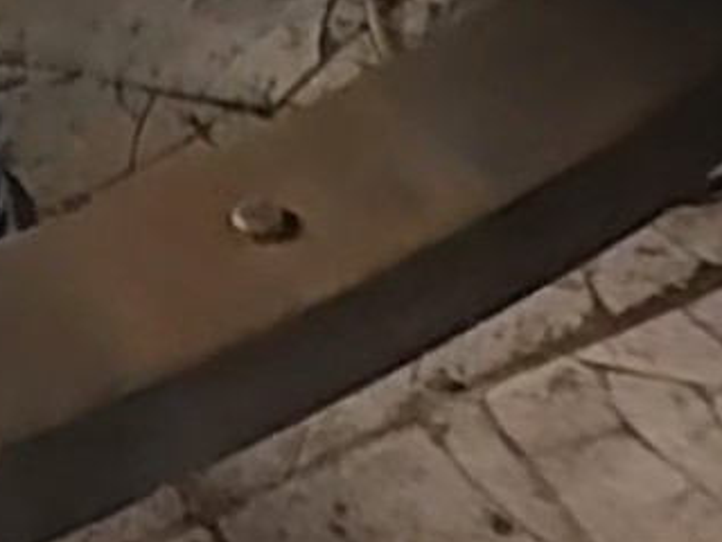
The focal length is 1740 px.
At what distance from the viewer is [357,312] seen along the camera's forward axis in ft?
1.418

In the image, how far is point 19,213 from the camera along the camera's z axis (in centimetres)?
78.4

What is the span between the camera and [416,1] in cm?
87.6

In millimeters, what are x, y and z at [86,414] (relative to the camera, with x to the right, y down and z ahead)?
(-63, 33, 396)

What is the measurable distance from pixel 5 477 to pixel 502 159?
0.153 m

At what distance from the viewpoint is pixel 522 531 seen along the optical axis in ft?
2.217

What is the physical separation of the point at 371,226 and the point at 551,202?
5.0cm

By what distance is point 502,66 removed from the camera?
47.2 cm

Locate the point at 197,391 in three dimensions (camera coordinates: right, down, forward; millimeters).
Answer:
(-39, 29, 412)

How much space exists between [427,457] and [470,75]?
0.260 metres

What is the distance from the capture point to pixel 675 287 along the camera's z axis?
760 mm

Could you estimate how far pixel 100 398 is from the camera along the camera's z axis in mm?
397

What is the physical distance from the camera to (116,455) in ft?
1.338

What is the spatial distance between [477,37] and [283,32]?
1.258 ft

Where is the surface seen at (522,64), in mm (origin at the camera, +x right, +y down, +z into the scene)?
(43, -55, 471)

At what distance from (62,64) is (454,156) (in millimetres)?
434

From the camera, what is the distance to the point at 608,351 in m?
0.733

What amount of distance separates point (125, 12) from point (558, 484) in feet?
1.133
